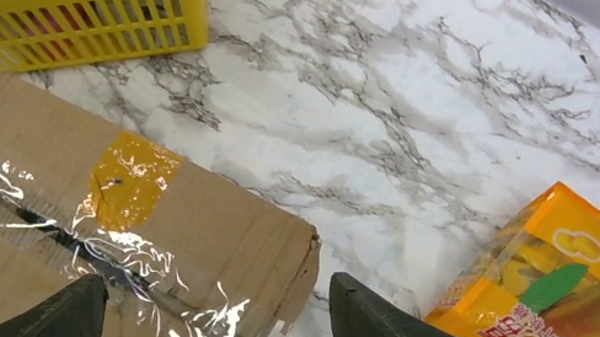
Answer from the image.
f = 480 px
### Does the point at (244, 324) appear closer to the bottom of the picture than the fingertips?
Yes.

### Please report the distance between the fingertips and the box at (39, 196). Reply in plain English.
From the fingertips, the distance to the box at (39, 196) comes to 19.5 centimetres.

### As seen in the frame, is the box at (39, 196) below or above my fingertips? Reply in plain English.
The box at (39, 196) appears above the fingertips in the frame.

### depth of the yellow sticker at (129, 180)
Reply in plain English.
The z-distance from the camera to the yellow sticker at (129, 180) is 29.9 centimetres.

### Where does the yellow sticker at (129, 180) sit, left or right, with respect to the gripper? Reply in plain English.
Horizontally, the yellow sticker at (129, 180) is offset from the gripper to the left.

